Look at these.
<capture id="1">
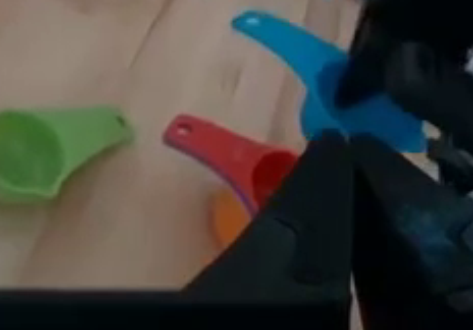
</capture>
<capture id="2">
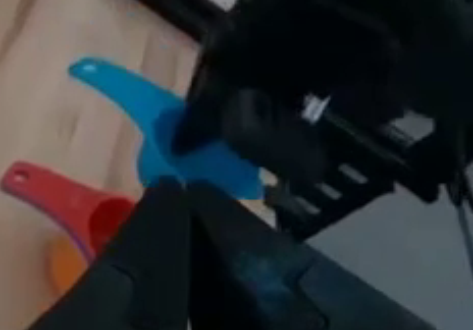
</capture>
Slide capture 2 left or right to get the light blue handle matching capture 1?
Right.
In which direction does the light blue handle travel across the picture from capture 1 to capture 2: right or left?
Left.
